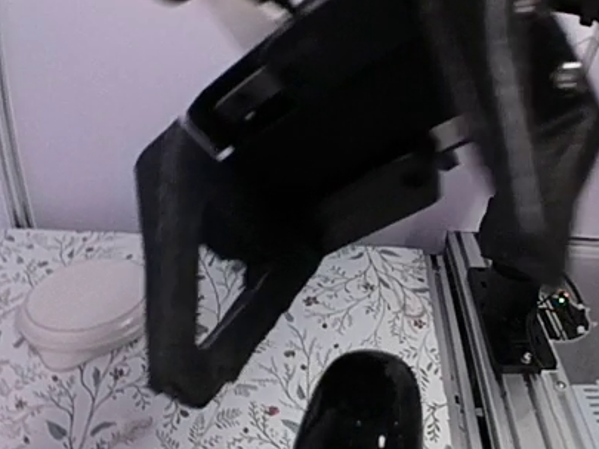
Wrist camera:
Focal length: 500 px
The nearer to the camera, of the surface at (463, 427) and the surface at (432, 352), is the surface at (463, 427).
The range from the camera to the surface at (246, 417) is 421 mm.
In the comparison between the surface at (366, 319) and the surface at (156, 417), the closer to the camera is the surface at (156, 417).
